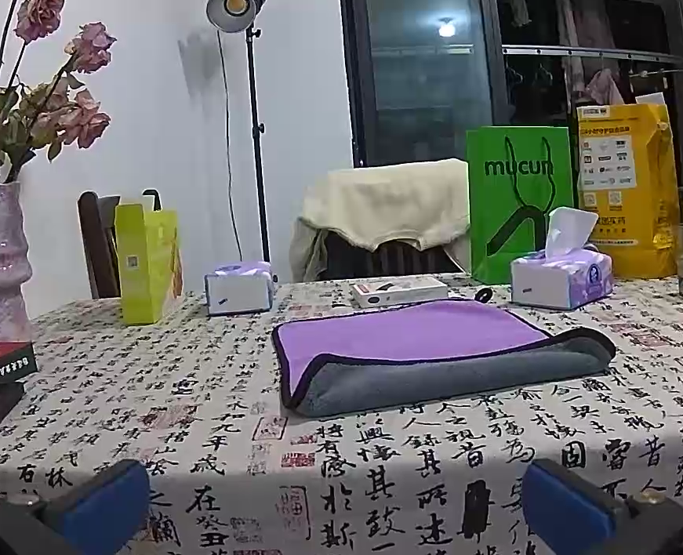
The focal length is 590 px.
Is the point at column 395, row 388 or is the point at column 143, row 283 the farther one from the camera?
point at column 143, row 283
how much further back is the point at column 524, row 57 compared to the point at column 262, row 34
(in feet)
3.0
How far back from the lens is the point at column 112, row 246? (in feet)
4.2
How much distance separates the camera from the point at column 592, row 10? (in feet)
11.0
what is distance between the point at column 221, row 299 and the point at column 262, row 34
(in feet)
5.9
